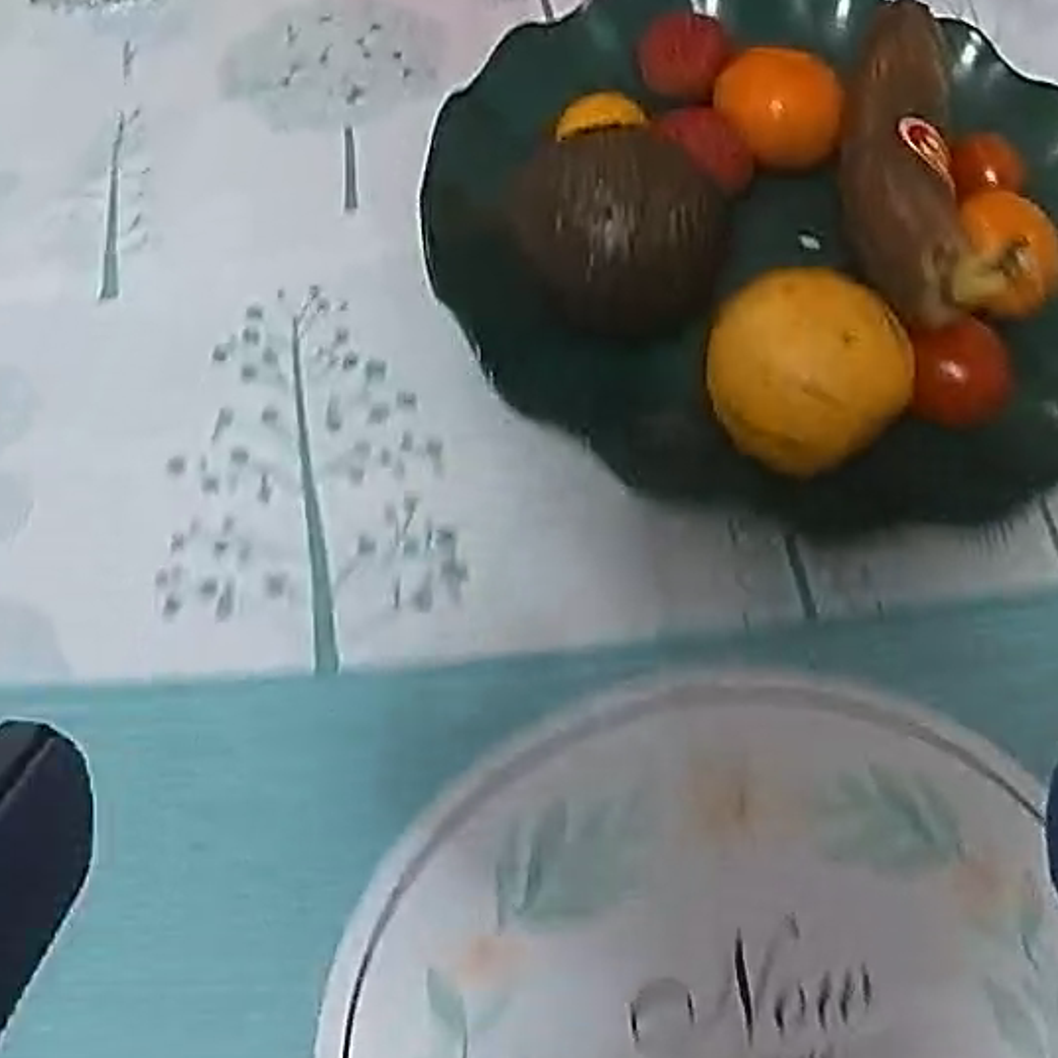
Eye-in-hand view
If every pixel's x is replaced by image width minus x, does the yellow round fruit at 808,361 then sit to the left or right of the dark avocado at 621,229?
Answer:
Left
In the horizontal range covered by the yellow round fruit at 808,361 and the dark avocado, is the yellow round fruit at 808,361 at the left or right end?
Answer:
Right
